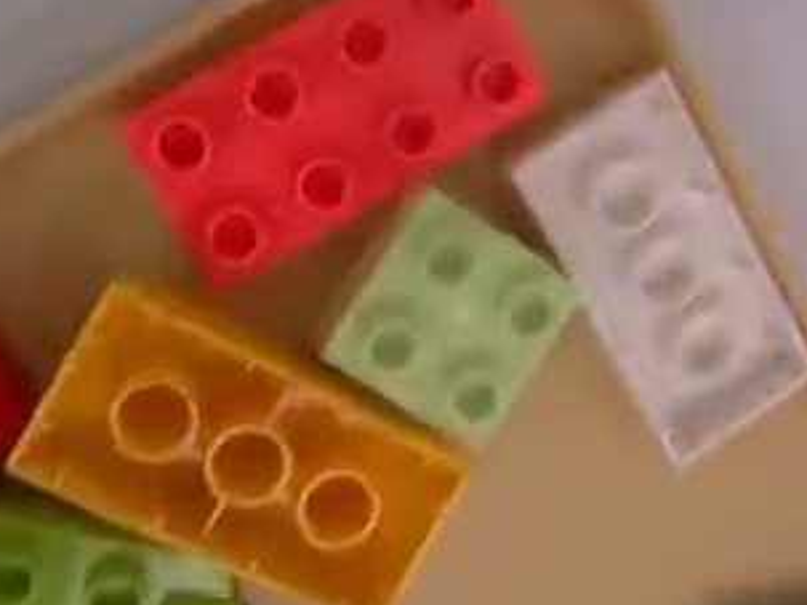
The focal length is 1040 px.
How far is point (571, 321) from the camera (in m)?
0.19
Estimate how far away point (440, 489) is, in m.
0.17
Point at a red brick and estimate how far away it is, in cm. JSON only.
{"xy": [334, 107], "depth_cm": 16.7}
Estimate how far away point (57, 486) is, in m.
0.15
